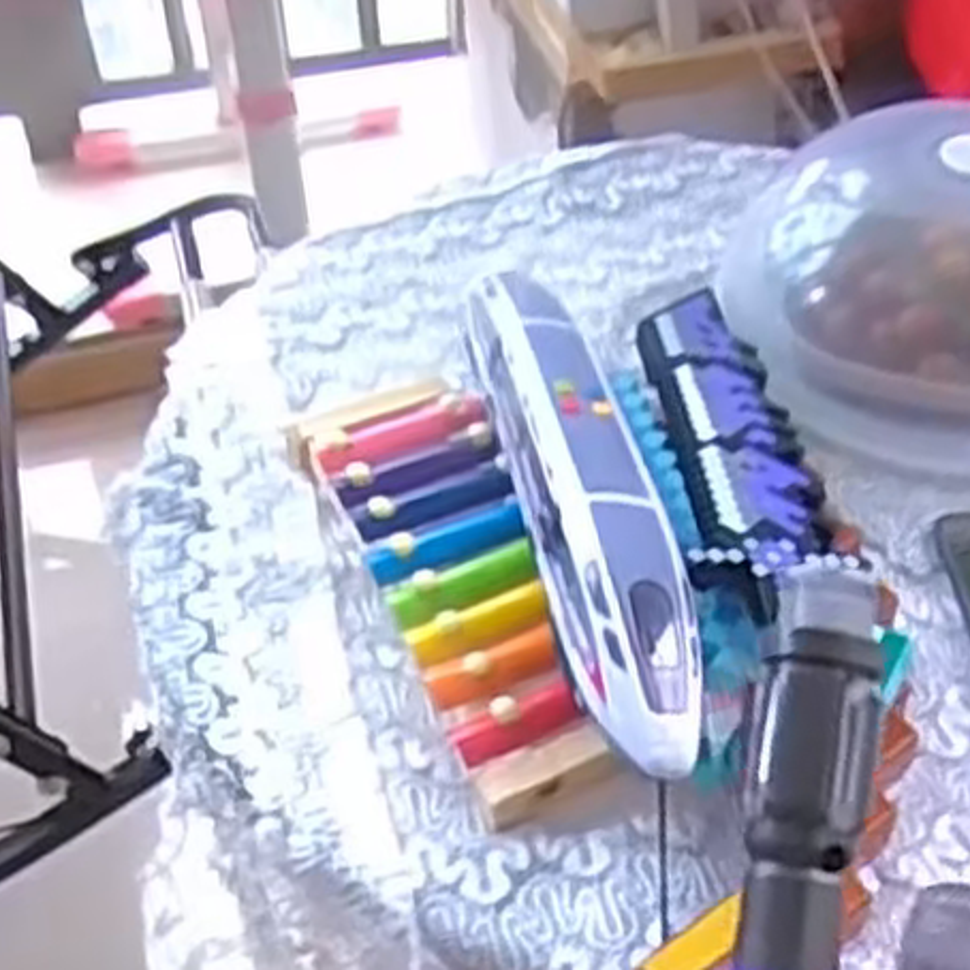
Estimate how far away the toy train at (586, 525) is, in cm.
61.8
